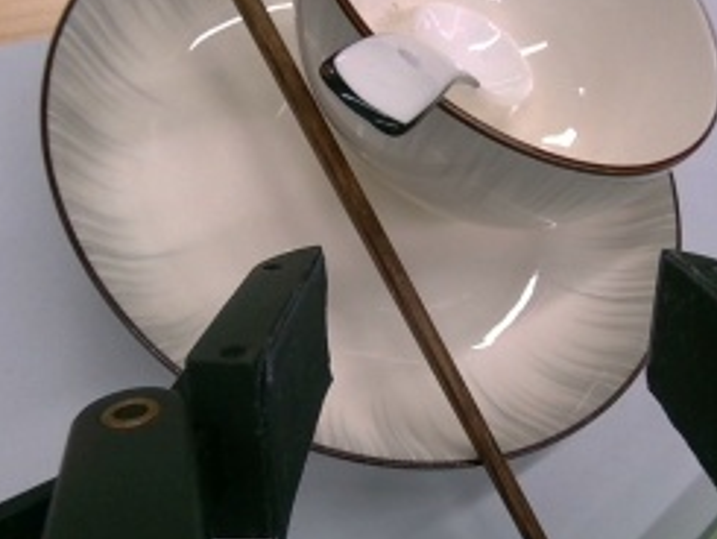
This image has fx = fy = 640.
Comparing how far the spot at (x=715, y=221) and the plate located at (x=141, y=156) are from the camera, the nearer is the plate located at (x=141, y=156).
